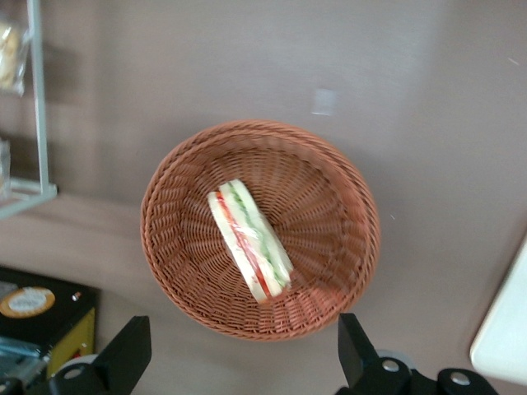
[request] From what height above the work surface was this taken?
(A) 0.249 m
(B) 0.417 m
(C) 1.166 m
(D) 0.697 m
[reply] B
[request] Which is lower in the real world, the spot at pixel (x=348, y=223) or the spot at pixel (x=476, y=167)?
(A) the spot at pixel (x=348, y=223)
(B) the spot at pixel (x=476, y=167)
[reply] B
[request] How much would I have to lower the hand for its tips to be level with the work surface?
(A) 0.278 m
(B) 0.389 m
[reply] A
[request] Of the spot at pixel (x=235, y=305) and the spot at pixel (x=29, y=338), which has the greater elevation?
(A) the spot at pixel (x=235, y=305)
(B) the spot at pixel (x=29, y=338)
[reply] B
